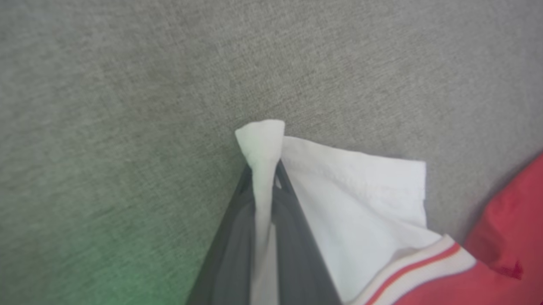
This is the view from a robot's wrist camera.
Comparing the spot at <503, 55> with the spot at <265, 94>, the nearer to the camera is the spot at <265, 94>.
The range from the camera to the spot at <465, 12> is 4 inches.
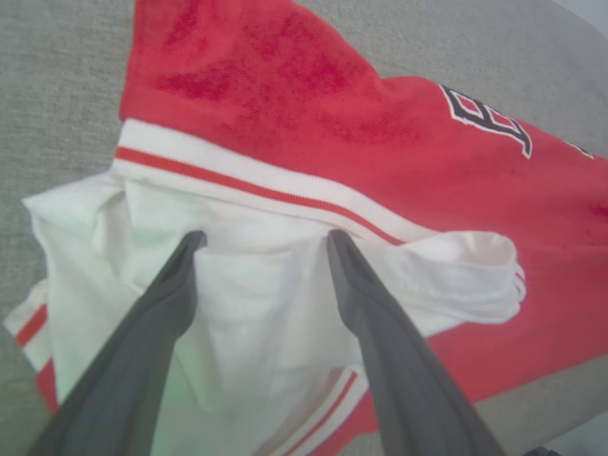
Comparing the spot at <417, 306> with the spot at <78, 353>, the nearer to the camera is the spot at <78, 353>.
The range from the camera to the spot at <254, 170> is 5 inches.
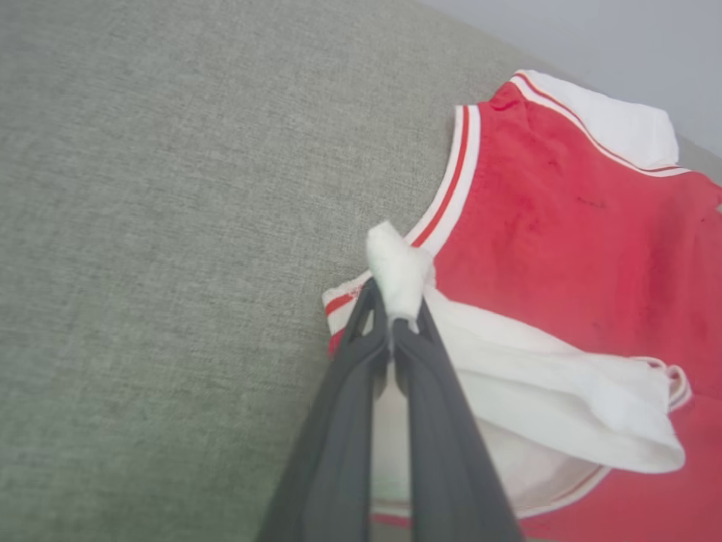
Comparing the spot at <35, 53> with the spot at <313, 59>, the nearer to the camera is the spot at <35, 53>.
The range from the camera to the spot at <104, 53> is 7 inches.
